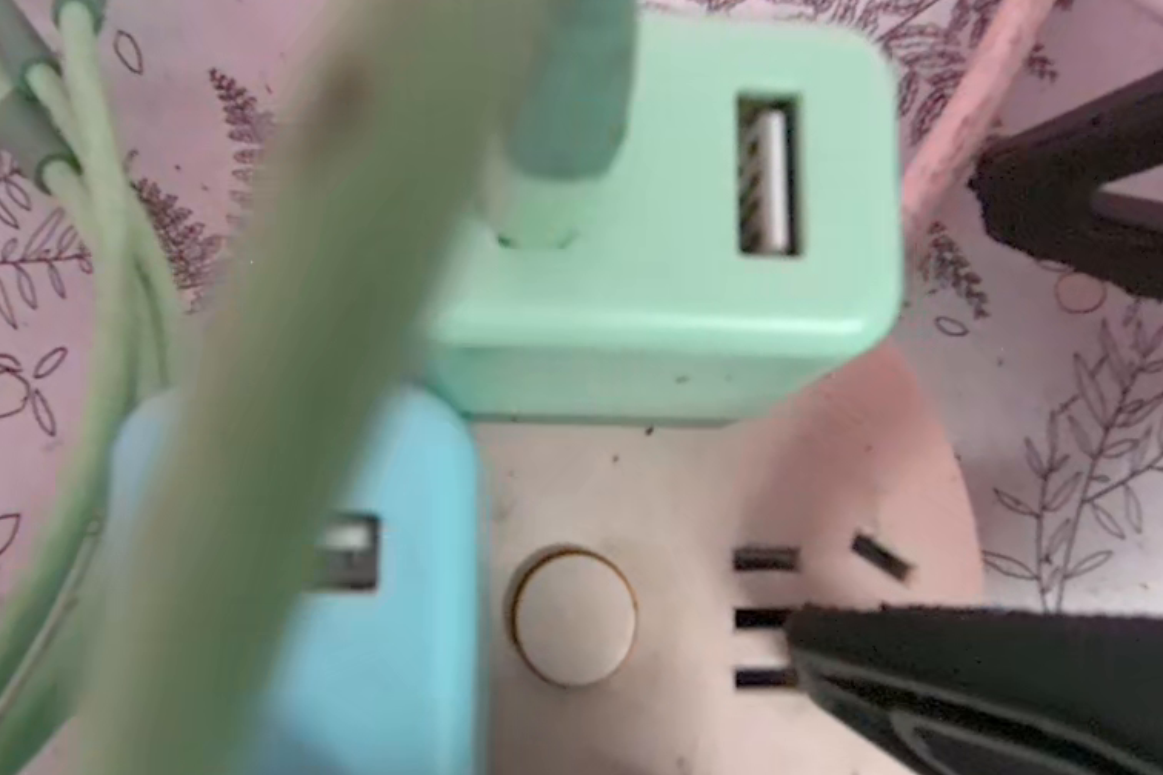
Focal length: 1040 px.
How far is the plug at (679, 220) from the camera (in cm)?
8.1
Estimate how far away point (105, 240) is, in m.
0.136
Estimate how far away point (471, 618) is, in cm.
8.2
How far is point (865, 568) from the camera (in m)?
0.123
